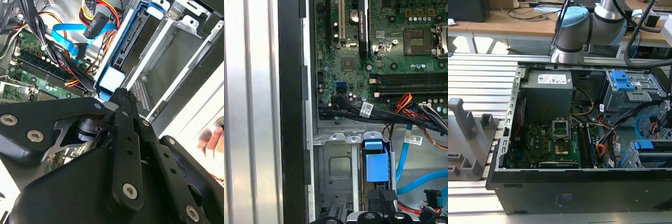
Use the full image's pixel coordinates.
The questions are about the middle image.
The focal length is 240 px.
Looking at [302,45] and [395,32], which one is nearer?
[302,45]

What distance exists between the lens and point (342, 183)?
38.0 centimetres

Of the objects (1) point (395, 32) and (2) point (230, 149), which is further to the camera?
(2) point (230, 149)

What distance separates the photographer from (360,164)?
0.23m

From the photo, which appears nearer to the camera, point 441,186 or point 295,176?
point 295,176

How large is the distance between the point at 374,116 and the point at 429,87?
0.375ft

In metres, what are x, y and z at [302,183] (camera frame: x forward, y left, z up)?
(0.213, 0.029, -0.063)

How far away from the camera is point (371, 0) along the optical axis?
1.205ft

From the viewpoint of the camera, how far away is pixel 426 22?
35.6 centimetres

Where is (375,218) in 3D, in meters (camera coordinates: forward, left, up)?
(0.113, -0.019, -0.052)

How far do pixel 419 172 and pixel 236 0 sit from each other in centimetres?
41.3

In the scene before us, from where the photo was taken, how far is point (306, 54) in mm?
220

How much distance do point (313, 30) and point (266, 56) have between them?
0.10m

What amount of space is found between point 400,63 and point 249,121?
260 millimetres

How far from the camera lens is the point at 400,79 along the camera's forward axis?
351 millimetres

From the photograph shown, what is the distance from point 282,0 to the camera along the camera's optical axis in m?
0.22

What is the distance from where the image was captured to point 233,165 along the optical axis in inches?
15.99
